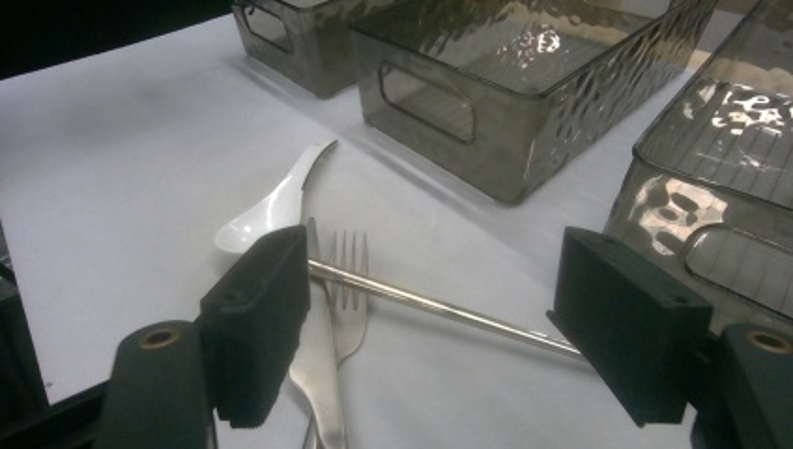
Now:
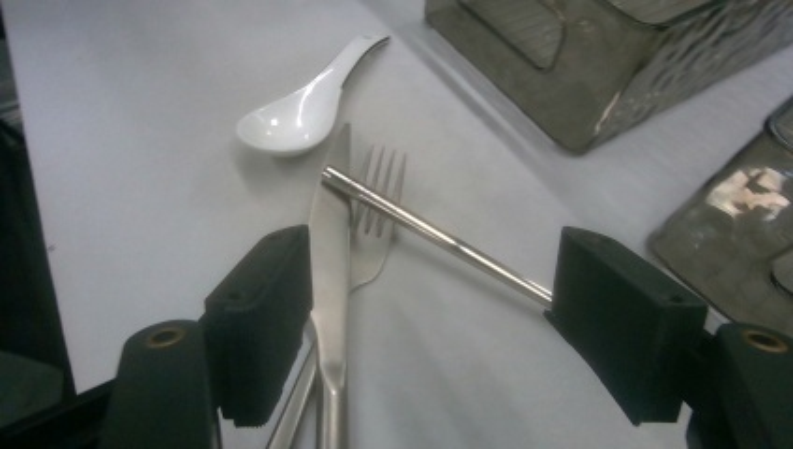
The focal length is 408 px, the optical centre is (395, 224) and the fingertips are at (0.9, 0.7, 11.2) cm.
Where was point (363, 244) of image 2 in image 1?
[343, 318]
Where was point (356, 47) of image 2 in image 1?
[309, 154]
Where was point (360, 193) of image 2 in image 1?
[332, 274]
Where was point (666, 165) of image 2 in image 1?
[592, 198]
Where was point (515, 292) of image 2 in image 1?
[490, 334]
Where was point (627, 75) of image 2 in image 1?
[532, 134]
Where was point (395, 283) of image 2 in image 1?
[377, 348]
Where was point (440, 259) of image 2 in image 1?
[415, 318]
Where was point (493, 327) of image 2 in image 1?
[475, 369]
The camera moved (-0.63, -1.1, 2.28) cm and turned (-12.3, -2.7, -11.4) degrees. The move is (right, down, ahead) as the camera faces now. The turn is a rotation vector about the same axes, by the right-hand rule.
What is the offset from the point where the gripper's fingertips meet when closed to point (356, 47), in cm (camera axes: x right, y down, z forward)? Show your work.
Same point in image 1: (309, 154)
Lens distortion: small
Without the rotation = (309, 154) rotated by (12.3, 2.7, 11.4) degrees = (349, 45)
Parallax in x = 349 - 356 = -7 px, too small to triangulate
Depth by eye ≈ 24.6 cm
Right of the camera = (x - centre x) · depth / focal length = (356 - 395) · 24.6 / 408 = -2.4 cm
Down from the camera = (y - centre y) · depth / focal length = (47 - 224) · 24.6 / 408 = -10.7 cm
Offset = (right, down, depth) - fingertips = (-2.4, -10.7, 24.6) - (0.9, 0.7, 11.2) = (-3.3, -11.4, 13.4) cm
Between the fingers? no
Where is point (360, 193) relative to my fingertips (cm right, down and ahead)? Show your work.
Same point in image 1: (332, 274)
Lens distortion: small
Without the rotation = (332, 274) rotated by (12.3, 2.7, 11.4) degrees = (352, 175)
Parallax in y = 175 - 193 = -18 px
Pixels from centre = 175 - 224 = -49 px
Depth = (focal length · move down - pixels from centre · move ahead) / parallax = (408 · (-1.1) - (-49) · 2.28) / (-18) = (-448.8 - (-111.72)) / (-18) = -337.08 / (-18) = 18.7 cm
Right of the camera = (x - centre x) · depth / focal length = (360 - 395) · 18.7 / 408 = -1.6 cm
Down from the camera = (y - centre y) · depth / focal length = (193 - 224) · 18.7 / 408 = -1.4 cm
Offset = (right, down, depth) - fingertips = (-1.6, -1.4, 18.7) - (0.9, 0.7, 11.2) = (-2.5, -2.1, 7.5) cm
Between the fingers? no
